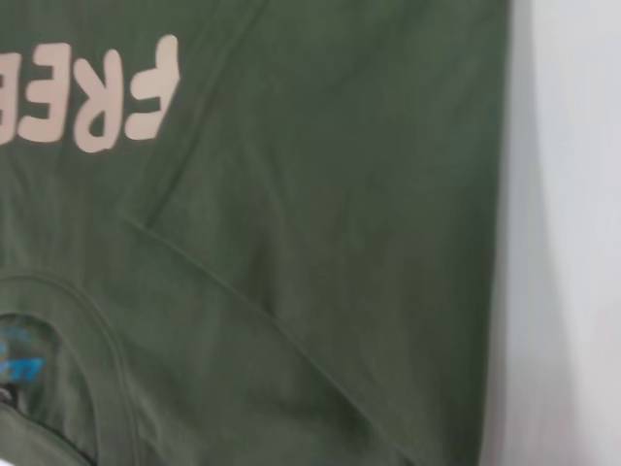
What depth does the camera see the shirt located at <340, 194> at?
Answer: 23.5 cm
Estimate how far from the lens point <489, 411> is.
Answer: 20.1 cm
Checking: how far is point <18, 268> from my camera right now?
Answer: 31.5 cm
How much distance separates the camera from point <40, 322>?
Answer: 30.2 cm
Of the two, point <227, 201> and point <447, 69>, which is closest to the camera?
Answer: point <447, 69>
Please verify whether the lens is less than 43 cm from point <551, 42>. (yes/no)
Answer: yes
